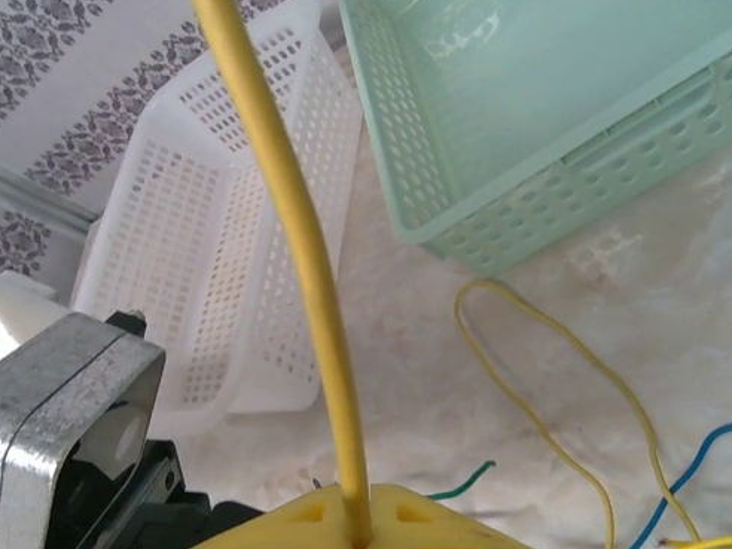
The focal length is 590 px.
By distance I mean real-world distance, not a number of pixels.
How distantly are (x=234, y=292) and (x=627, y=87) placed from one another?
14.28 inches

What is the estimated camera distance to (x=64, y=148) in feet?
2.640

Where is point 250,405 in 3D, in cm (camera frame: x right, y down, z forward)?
(-7.3, 8.3, 36.7)

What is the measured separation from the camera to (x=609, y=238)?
32.8 centimetres

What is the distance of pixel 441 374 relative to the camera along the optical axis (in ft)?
1.199

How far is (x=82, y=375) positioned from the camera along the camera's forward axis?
11.6cm

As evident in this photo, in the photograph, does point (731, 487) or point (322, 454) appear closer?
point (731, 487)

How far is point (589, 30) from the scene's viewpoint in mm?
394

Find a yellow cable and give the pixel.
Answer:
(284,185)

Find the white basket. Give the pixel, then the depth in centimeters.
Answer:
(210,262), 59.5 centimeters

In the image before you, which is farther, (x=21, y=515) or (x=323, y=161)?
(x=323, y=161)

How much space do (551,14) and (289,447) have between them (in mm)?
366

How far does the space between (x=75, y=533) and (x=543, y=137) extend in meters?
0.343

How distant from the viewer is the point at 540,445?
0.306 meters

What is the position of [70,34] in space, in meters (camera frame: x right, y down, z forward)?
(-0.327, -0.265, 0.648)

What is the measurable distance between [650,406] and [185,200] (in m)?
0.485

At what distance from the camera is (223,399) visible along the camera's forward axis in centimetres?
32.6

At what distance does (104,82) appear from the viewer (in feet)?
2.313

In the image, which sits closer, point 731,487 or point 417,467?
point 731,487
